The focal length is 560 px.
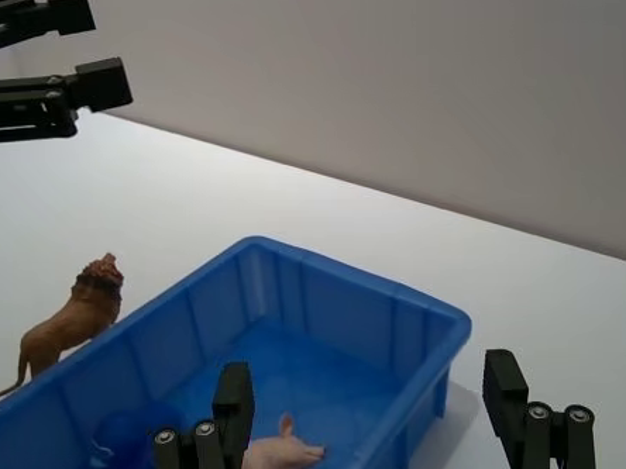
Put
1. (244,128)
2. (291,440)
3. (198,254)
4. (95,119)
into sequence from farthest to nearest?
(95,119), (244,128), (198,254), (291,440)

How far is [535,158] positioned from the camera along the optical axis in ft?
1.62

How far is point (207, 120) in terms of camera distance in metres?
0.73

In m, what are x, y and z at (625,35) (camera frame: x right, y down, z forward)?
(0.239, -0.153, 0.407)

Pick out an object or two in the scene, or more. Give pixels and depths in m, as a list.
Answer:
- box (368, 280): 0.358 m
- pink doll (262, 464): 0.297 m

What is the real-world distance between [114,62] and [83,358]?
16.8cm

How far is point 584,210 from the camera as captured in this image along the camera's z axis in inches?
19.19

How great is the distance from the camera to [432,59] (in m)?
0.51

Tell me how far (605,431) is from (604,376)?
0.05 metres

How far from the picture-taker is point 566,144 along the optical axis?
0.47 meters

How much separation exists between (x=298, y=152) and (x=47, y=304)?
1.042ft

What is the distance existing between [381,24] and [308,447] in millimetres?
392

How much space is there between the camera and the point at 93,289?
0.39 meters

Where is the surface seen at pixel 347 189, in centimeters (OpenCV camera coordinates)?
(3.9, -5.0, 61.1)

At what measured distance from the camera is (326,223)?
1.839 feet

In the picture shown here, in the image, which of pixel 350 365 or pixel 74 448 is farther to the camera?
pixel 350 365

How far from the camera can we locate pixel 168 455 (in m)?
0.14

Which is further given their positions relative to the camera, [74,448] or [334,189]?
[334,189]
